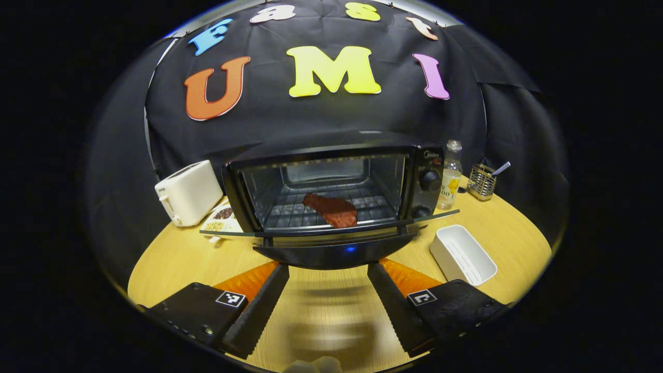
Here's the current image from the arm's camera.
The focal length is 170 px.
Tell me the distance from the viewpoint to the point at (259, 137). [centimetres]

48.1

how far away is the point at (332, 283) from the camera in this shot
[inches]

8.2

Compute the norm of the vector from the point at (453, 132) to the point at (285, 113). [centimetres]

70.5

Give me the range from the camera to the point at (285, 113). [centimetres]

47.1

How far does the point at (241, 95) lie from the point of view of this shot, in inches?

16.5

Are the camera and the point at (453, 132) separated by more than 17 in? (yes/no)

yes

